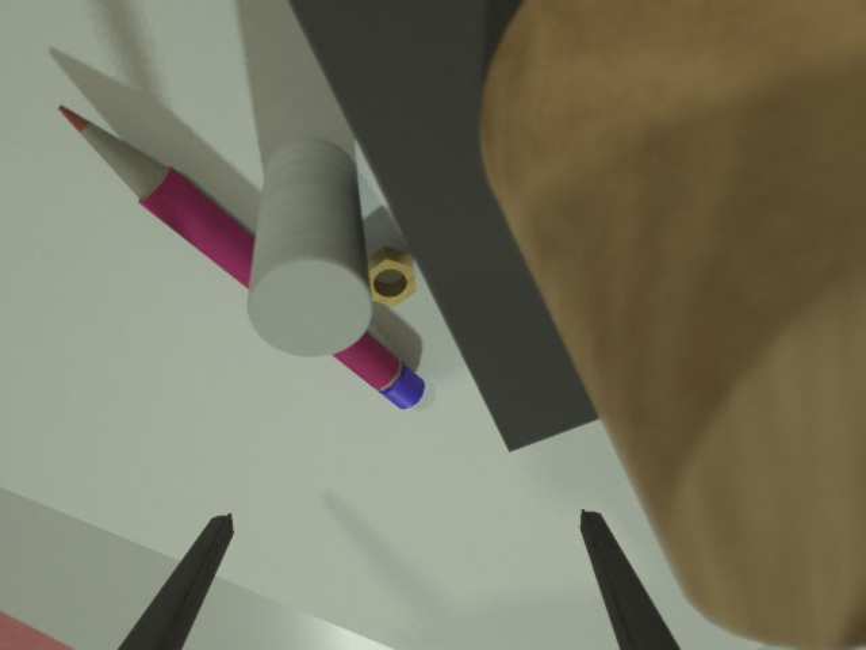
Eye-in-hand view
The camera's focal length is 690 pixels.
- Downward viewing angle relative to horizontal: 52 degrees
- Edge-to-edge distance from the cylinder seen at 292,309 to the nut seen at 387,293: 0.01 m
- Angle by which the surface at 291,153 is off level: 90 degrees
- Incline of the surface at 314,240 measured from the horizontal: 90 degrees
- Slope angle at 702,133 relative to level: 90 degrees
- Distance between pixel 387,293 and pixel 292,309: 0.05 m
